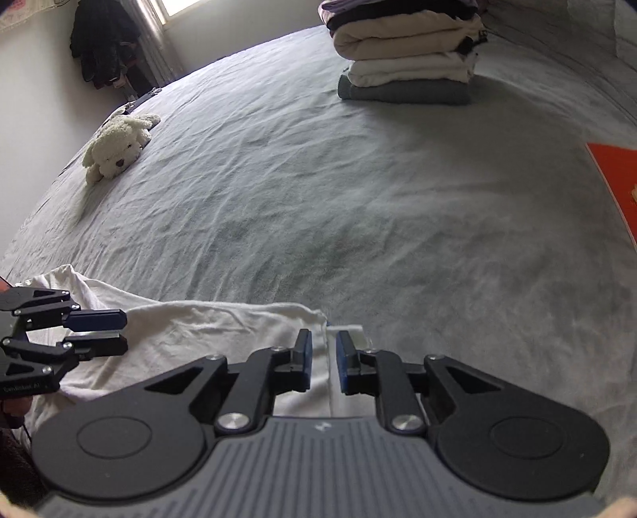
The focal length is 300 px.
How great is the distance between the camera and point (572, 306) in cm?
14.1

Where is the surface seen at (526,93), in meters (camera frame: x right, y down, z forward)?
(0.295, -0.244, 0.294)

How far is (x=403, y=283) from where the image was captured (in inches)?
7.70

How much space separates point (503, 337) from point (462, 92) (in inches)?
12.49

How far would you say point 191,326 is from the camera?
22.3 centimetres

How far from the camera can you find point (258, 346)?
0.196 meters

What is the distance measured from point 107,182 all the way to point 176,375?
71.0cm

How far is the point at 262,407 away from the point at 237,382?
0.013m

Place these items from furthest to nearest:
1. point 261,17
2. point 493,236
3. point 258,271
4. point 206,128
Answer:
point 261,17
point 206,128
point 258,271
point 493,236

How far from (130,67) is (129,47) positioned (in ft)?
0.732

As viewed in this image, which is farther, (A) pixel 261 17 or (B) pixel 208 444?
(A) pixel 261 17

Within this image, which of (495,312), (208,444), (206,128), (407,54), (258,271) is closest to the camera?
(208,444)

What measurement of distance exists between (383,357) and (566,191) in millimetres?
242

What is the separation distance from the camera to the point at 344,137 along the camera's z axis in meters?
0.332

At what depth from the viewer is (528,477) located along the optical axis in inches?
1.26

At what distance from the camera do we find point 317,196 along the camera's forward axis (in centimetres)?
27.8

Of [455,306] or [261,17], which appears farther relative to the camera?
[261,17]

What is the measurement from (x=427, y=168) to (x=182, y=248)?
26.0 centimetres

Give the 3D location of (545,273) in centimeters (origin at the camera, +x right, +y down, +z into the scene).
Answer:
(15.5, 0.6, 16.2)

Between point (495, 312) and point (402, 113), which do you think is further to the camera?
point (402, 113)

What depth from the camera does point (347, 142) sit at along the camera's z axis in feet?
1.063

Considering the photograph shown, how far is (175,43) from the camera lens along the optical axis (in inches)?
72.02

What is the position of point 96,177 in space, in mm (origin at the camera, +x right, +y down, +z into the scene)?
(-575, -223, 576)
